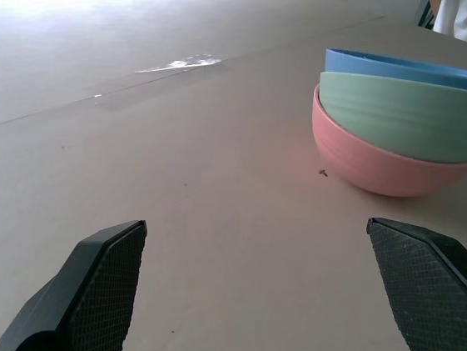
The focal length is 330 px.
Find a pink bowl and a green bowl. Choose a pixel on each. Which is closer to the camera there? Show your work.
Pink bowl: at (380, 171), depth ≈ 22.3 cm
Green bowl: at (415, 120), depth ≈ 19.6 cm
Depths: 19.6 < 22.3
Closer: green bowl
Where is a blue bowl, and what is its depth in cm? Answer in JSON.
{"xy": [349, 62], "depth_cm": 20.9}
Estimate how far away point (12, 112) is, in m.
0.29
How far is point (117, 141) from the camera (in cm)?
27.4
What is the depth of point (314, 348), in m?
0.17
